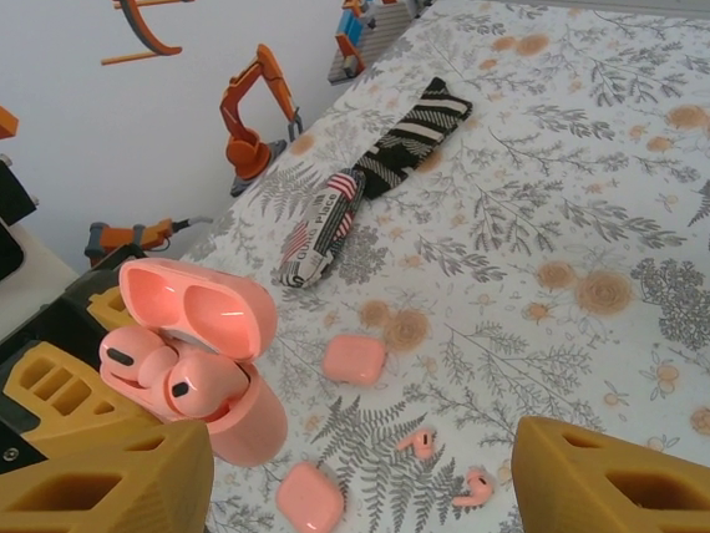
depth from camera for the flowered cloth at 583,153
0.480 m
Can you tell me whether pixel 386,5 or pixel 449,112 is closer to the camera?
pixel 449,112
Tell me the distance from the camera to pixel 706,437.
0.314 m
Depth to pixel 495,178, please.
0.515 m
